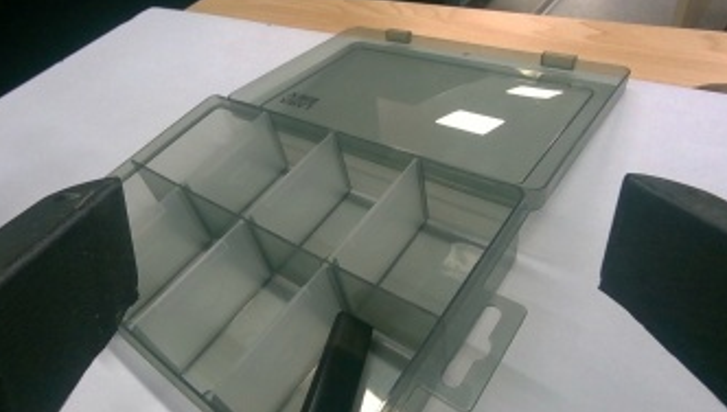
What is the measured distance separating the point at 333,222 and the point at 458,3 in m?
1.525

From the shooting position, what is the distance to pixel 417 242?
0.231 metres

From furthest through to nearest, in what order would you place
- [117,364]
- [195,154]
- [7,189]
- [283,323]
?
[7,189] > [195,154] > [117,364] > [283,323]

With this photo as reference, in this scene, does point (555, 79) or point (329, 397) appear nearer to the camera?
point (329, 397)

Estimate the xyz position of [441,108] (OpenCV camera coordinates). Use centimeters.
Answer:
(4.8, -6.0, 29.8)

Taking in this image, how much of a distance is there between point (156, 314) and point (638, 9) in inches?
74.19

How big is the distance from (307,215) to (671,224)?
0.597 ft

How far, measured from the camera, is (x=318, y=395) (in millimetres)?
171

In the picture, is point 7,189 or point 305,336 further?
point 7,189

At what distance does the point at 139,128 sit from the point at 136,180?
117 mm

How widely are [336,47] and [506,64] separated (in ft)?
0.427

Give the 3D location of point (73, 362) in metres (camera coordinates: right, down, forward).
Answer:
(-0.041, 0.022, 0.064)

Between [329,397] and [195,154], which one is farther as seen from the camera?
[195,154]

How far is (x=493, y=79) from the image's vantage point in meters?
0.309

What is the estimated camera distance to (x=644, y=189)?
78 mm

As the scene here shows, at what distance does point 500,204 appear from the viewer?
0.203 metres

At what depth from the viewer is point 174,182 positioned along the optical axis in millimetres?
231

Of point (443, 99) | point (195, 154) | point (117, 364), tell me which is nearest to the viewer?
point (117, 364)

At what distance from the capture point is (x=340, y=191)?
25.6 cm

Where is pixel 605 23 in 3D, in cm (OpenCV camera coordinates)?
(18.5, -14.1, 37.4)

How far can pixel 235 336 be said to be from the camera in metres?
0.212

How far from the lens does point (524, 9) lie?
1782 mm

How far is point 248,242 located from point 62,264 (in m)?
0.148
